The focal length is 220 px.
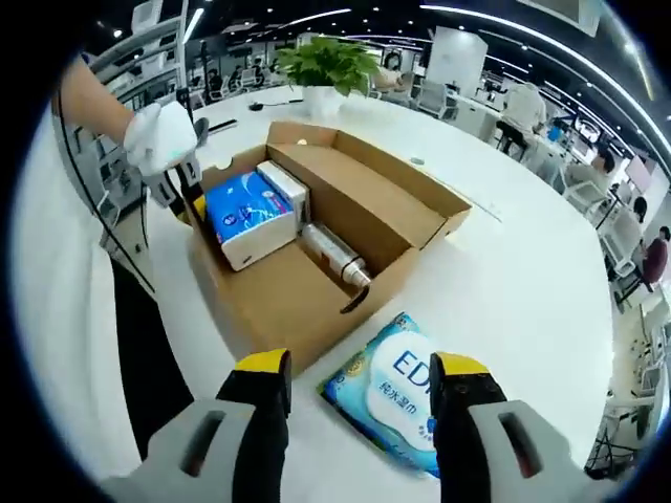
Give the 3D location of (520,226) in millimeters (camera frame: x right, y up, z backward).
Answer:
(377, 67, -394)

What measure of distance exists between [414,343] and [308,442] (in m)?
0.140

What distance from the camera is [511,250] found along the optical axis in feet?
1.109

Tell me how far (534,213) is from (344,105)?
2.929 feet

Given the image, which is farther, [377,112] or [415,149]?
[377,112]

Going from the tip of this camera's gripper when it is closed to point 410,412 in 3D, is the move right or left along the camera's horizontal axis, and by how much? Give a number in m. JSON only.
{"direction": "right", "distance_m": 0.029}

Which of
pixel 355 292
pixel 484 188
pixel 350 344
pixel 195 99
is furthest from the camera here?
pixel 195 99

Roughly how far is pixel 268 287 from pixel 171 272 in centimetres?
16.8

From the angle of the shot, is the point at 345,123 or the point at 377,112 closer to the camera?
the point at 345,123

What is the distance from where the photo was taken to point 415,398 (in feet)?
0.426

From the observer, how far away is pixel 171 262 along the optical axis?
25.4cm

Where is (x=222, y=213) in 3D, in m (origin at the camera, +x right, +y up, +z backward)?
(-0.164, 0.054, -0.239)

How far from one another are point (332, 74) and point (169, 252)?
2.165ft

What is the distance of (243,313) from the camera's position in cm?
22.3

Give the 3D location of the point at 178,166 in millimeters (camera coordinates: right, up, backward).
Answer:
(-226, 117, -201)

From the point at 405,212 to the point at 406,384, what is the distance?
19.6 centimetres

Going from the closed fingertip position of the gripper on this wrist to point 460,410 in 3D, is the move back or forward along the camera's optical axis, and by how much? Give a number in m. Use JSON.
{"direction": "back", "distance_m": 0.072}

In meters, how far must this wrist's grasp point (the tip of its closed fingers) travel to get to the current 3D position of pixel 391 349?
0.034

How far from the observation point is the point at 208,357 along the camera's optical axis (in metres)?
0.186

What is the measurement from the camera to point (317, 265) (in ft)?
0.904

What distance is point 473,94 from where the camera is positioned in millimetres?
3449

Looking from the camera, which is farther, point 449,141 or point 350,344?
point 449,141

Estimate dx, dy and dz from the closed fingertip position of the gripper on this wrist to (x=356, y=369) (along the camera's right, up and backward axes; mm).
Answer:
(-9, -30, -25)

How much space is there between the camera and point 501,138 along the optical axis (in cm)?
189.8

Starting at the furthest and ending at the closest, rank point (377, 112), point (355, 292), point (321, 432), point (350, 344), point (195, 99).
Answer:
1. point (195, 99)
2. point (377, 112)
3. point (355, 292)
4. point (350, 344)
5. point (321, 432)

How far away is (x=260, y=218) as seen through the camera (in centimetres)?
23.9

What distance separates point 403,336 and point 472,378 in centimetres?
9.0
